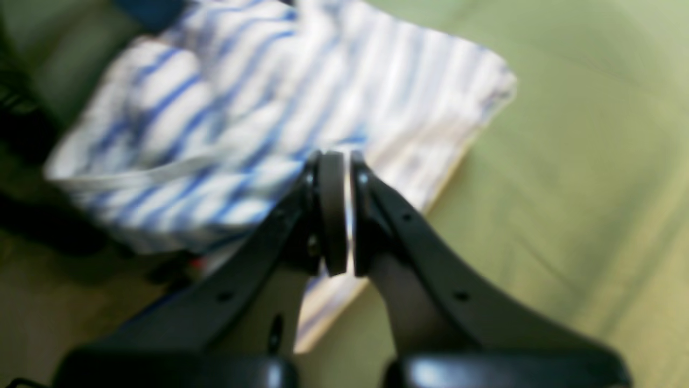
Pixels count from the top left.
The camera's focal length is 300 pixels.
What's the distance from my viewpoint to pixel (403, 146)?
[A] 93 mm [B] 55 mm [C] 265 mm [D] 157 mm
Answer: D
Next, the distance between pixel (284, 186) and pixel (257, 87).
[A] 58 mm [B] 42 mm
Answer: A
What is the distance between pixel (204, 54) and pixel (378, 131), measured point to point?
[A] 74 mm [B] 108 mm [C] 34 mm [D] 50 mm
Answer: B
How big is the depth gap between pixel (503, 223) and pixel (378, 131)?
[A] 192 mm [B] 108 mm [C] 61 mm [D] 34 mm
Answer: C
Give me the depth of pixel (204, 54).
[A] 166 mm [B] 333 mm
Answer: A
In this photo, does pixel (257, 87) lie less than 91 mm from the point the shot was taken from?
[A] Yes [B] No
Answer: B
